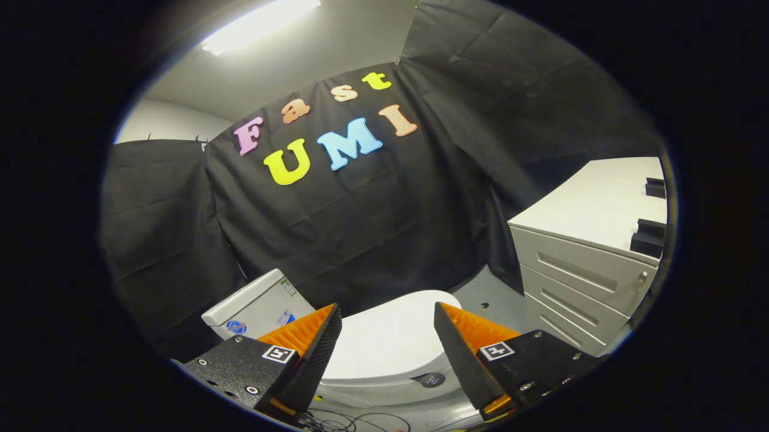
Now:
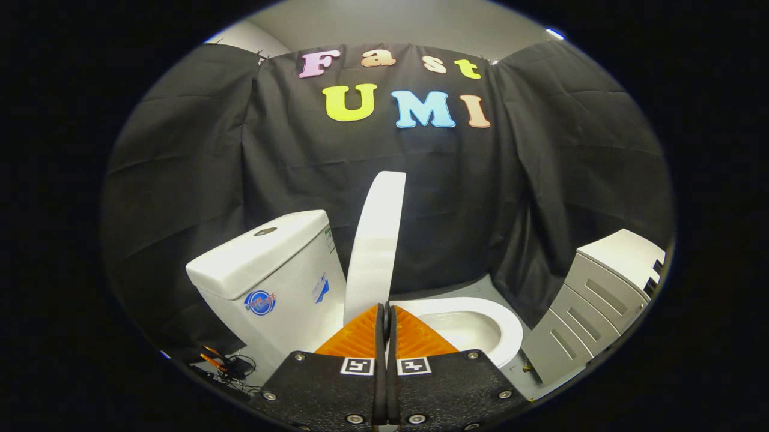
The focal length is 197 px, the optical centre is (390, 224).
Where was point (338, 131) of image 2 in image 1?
[290, 194]
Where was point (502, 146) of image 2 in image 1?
[439, 139]
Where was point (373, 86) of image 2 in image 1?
[301, 140]
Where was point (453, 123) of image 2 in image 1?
[380, 143]
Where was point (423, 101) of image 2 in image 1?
[345, 135]
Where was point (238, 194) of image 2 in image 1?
[237, 268]
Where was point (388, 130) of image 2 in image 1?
[328, 176]
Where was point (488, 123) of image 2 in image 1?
[414, 126]
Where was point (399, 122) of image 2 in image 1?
[333, 165]
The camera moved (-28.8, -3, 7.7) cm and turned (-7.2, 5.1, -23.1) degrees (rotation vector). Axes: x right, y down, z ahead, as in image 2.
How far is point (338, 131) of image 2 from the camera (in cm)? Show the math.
Match in image 1: (290, 194)
Lens distortion: too large to triangulate
Depth ≈ 94.8 cm
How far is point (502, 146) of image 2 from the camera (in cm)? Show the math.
Match in image 1: (439, 139)
Lens distortion: too large to triangulate
Depth ≈ 109.1 cm
